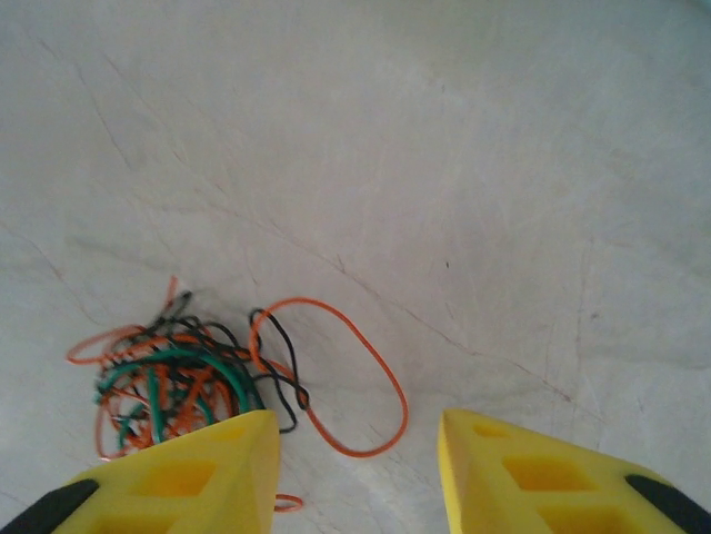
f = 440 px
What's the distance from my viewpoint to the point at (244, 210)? In this image, the depth of the point at (244, 210) is roughly 18.7 centimeters.
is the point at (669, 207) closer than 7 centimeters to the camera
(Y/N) N
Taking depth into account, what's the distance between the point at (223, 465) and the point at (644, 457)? The point at (223, 465) and the point at (644, 457) are 15.2 centimeters apart.
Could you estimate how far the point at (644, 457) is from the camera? Along the camera's viewing axis, the point at (644, 457) is 15.1 centimeters out.
